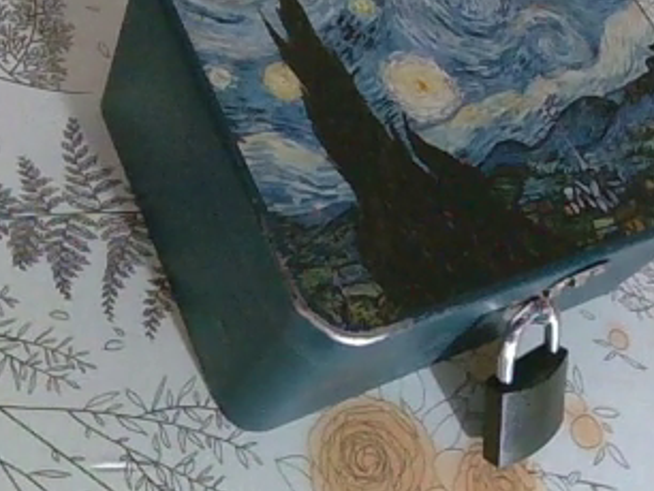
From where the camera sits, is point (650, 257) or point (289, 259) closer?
point (289, 259)

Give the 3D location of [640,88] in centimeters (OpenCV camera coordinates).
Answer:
(10.1, -5.1, 26.0)

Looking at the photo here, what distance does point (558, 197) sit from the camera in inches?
8.76

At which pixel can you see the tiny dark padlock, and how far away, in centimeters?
(526,393), 24.6 centimeters

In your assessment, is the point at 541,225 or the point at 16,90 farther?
the point at 16,90

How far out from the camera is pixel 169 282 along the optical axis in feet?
0.827

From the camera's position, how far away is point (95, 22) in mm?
289

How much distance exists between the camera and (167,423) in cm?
23.4

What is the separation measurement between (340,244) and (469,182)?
44 mm

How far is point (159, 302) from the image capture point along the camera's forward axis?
0.820 feet

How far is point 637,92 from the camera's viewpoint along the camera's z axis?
0.851 feet

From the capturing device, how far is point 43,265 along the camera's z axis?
24.3 cm

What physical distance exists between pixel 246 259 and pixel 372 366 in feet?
0.159

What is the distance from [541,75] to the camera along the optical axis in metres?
0.245

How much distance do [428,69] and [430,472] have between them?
0.120m

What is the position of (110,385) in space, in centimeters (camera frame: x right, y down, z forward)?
(-5.8, 3.7, 23.3)

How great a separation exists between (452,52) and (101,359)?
5.13 inches

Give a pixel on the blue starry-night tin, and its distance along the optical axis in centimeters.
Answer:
[419, 103], 22.0 centimeters

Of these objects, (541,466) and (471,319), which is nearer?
(471,319)
